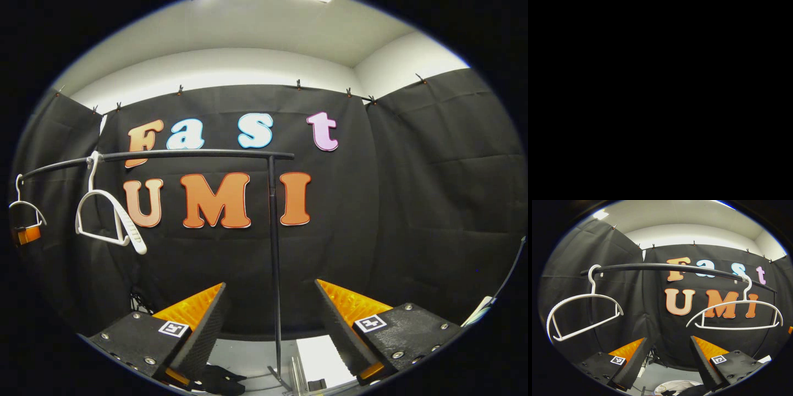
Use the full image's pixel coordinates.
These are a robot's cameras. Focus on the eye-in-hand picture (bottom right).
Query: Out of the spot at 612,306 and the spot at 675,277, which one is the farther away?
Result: spot at 675,277
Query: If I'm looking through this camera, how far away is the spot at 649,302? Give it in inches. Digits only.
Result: 44.4
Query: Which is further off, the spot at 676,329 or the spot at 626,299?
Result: spot at 676,329
